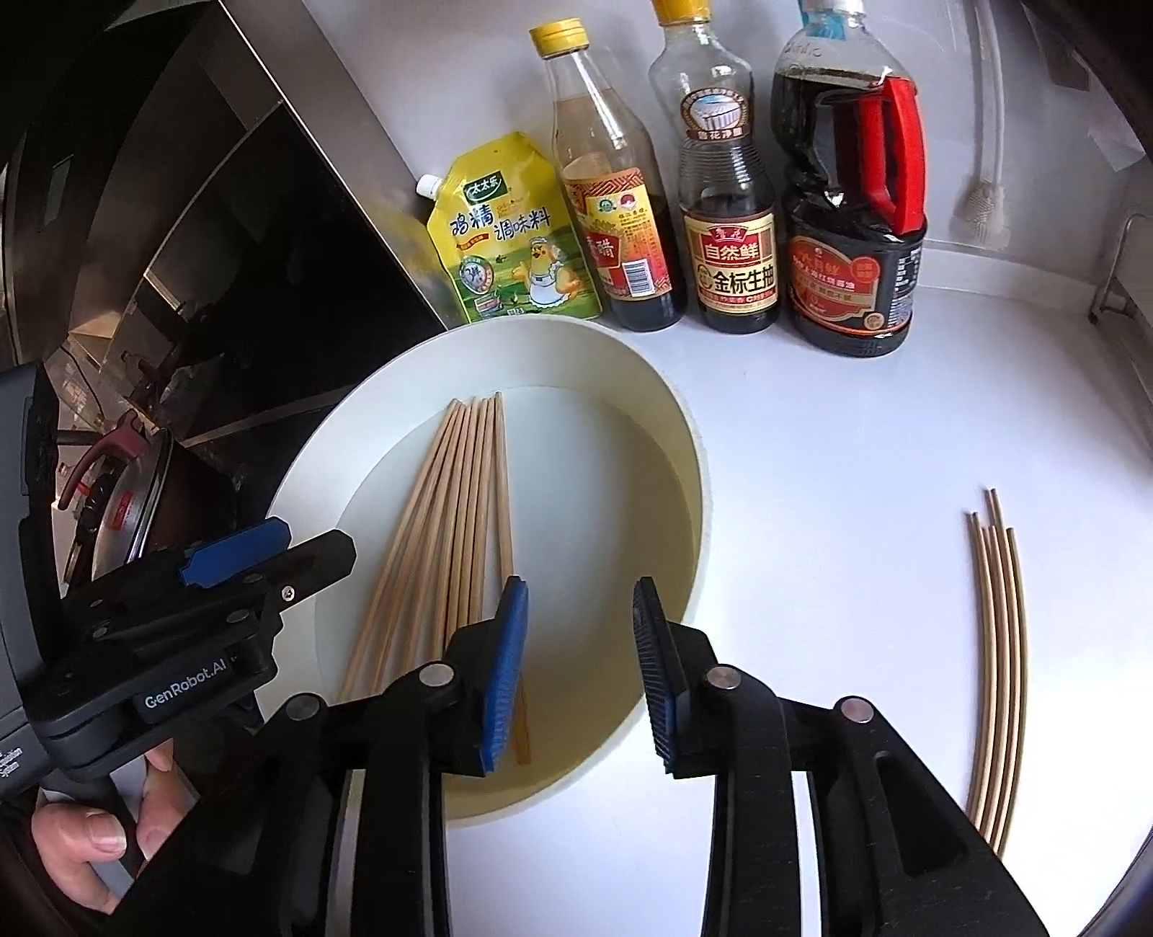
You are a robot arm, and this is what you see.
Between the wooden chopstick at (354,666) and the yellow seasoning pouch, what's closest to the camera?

The wooden chopstick

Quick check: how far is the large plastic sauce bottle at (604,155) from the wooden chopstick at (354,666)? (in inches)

13.8 in

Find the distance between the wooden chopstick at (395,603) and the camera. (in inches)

9.7 in

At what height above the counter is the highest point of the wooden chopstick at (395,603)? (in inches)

1.2 in

